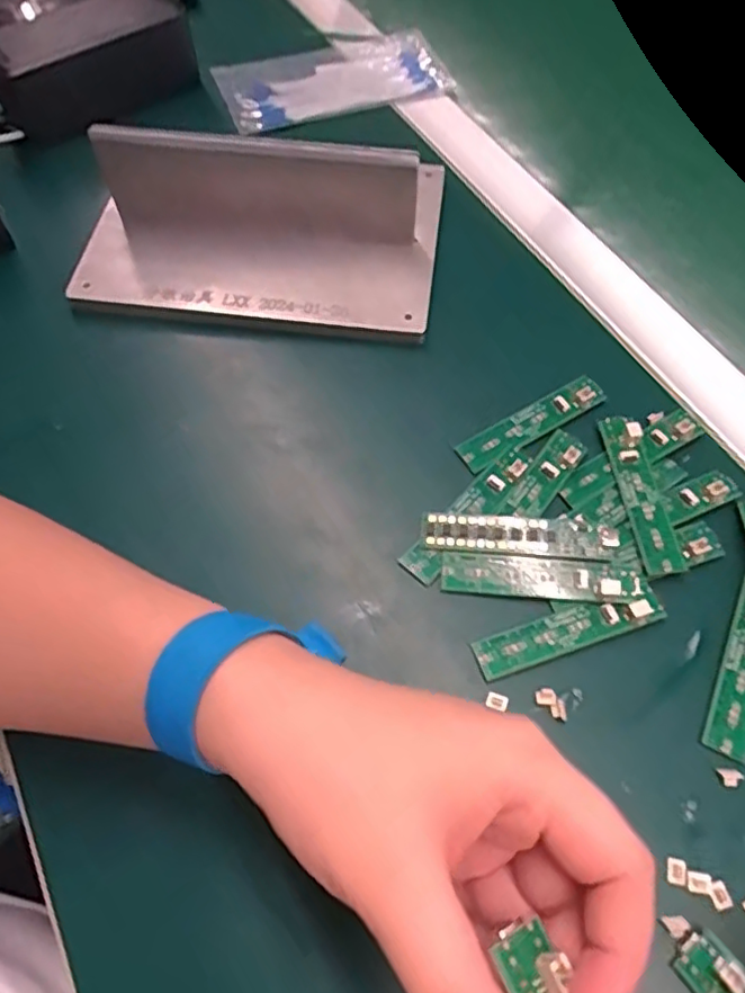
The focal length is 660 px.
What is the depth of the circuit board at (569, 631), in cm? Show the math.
Opposite edges: (476, 663), (656, 597)
True size: about 8.0 cm
Size in pixels = sqrt((656 - 476)^2 + (663 - 597)^2) = 192 px
Depth = focal length * true size / size in pixels = 660 * 8.0 / 192 = 27.5 cm
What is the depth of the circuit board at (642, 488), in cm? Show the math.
Opposite edges: (616, 416), (667, 576)
True size: about 7.8 cm
Size in pixels = sqrt((667 - 616)^2 + (576 - 416)^2) = 168 px
Depth = focal length * true size / size in pixels = 660 * 7.8 / 168 = 30.6 cm
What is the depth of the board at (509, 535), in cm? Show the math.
Opposite edges: (423, 529), (618, 542)
True size: about 8.7 cm
Size in pixels = sqrt((618 - 423)^2 + (542 - 529)^2) = 195 px
Depth = focal length * true size / size in pixels = 660 * 8.7 / 195 = 29.4 cm
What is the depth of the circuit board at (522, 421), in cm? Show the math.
Opposite edges: (462, 462), (599, 386)
True size: about 7.7 cm
Size in pixels = sqrt((599 - 462)^2 + (462 - 386)^2) = 157 px
Depth = focal length * true size / size in pixels = 660 * 7.7 / 157 = 32.4 cm
